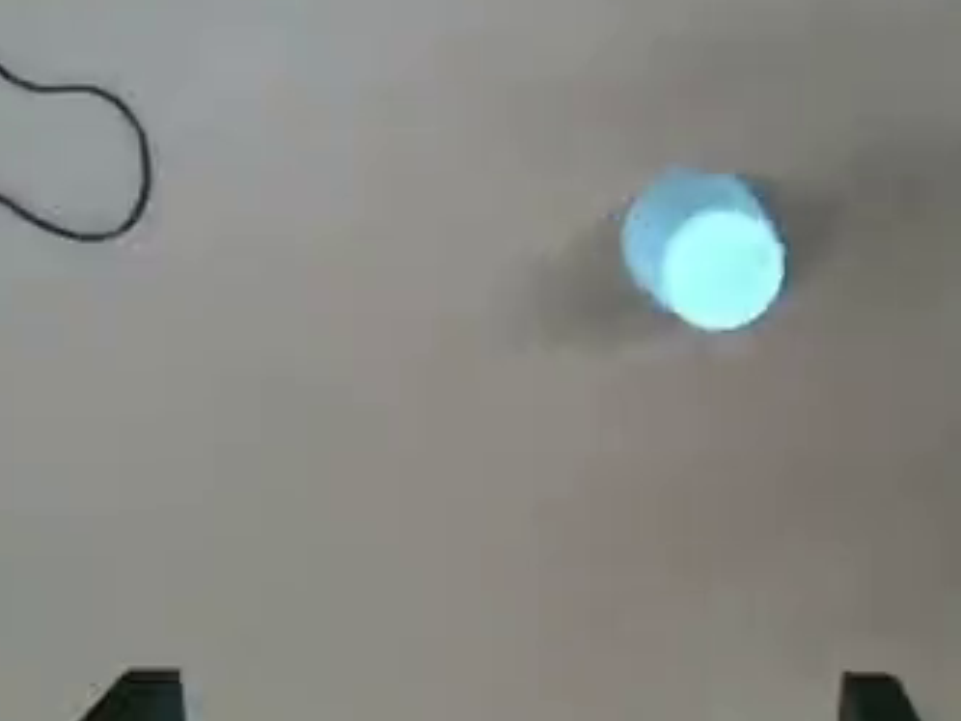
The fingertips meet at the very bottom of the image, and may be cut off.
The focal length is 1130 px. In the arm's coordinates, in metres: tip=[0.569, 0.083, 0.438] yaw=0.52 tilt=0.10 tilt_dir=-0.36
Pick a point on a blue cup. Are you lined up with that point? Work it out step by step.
Blue cup: pixel (704, 253)
Spot straight below the gripper: (519, 253)
Offset right in the picture: about 0.084 m
Offset up in the picture: about 0.010 m
Picture right, in the arm's axes = (cos(yaw), sin(yaw)) = (cos(0.52), sin(0.52)) = (0.868, 0.497)
Picture up, in the arm's axes = (-sin(yaw), cos(yaw)) = (-0.497, 0.868)
Move = offset right * picture right + offset up * picture up = 0.084 * (0.868, 0.497) + 0.010 * (-0.497, 0.868) = (0.068, 0.050) m
New position = tip + move = (0.569, 0.083) + (0.068, 0.050) = (0.637, 0.133) m
Length of the move = sqrt(0.068^2 + 0.050^2) = 0.084 m
Lined up (within 0.02 m)? 0.084 >= 0.02, so no
